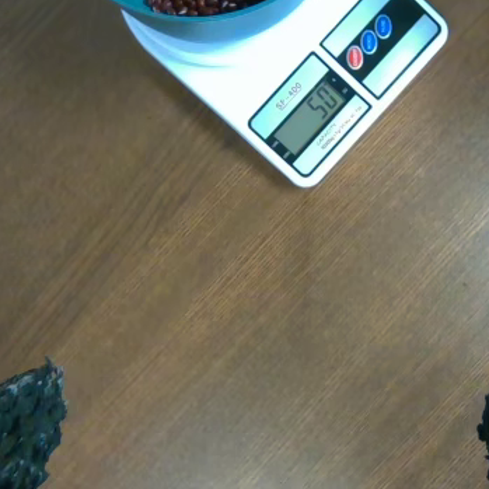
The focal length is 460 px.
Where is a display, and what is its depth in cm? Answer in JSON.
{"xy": [325, 101], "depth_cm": 30.9}
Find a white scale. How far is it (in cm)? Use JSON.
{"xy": [300, 83], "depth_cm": 30.8}
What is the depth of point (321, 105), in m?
0.309
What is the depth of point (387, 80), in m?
0.311
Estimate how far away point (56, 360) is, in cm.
32.5
